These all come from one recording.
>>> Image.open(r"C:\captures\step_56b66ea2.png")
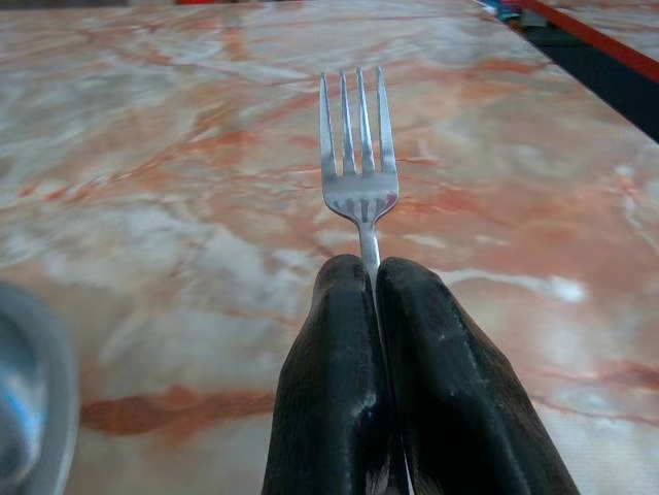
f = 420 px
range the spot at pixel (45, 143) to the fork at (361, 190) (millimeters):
317
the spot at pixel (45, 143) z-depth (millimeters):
329
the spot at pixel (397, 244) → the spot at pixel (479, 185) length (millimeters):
81
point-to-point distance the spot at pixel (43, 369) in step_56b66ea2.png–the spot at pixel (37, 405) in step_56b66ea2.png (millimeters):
16
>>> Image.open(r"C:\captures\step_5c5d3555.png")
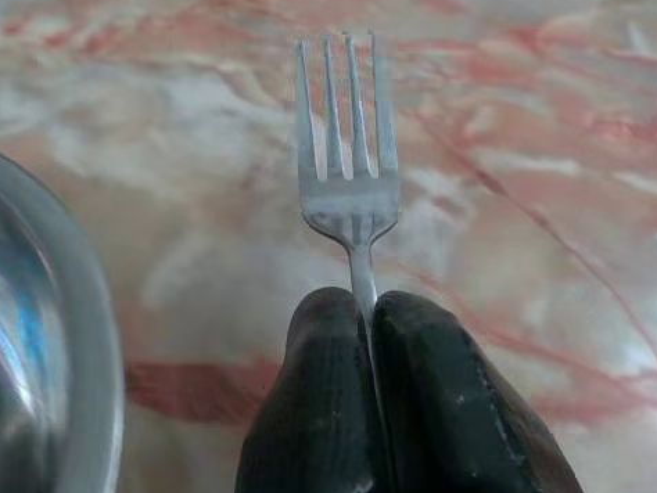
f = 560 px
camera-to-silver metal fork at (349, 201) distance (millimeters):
135
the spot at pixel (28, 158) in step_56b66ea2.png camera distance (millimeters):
311
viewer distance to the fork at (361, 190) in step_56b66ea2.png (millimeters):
130
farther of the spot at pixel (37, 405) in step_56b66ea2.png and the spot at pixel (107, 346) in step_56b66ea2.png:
spot at pixel (107, 346) in step_56b66ea2.png
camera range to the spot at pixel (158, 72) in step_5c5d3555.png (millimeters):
226
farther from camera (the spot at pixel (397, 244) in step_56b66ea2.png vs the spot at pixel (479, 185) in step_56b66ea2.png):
spot at pixel (479, 185) in step_56b66ea2.png
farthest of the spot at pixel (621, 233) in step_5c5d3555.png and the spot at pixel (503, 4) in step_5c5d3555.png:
spot at pixel (503, 4) in step_5c5d3555.png
